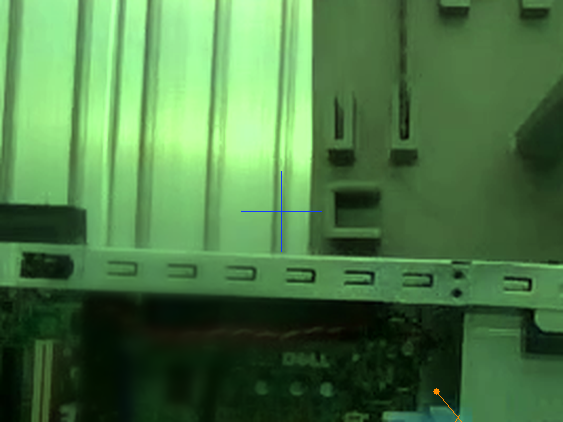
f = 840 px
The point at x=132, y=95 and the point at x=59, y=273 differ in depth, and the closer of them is the point at x=59, y=273.
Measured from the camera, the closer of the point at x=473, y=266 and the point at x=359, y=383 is the point at x=473, y=266.
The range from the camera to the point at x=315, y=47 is 49.9 centimeters.
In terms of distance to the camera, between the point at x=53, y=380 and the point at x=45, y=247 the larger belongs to the point at x=53, y=380.
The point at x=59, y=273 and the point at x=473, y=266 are 15.4 centimeters apart.
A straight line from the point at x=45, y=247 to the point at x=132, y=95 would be 20.2 centimeters long.
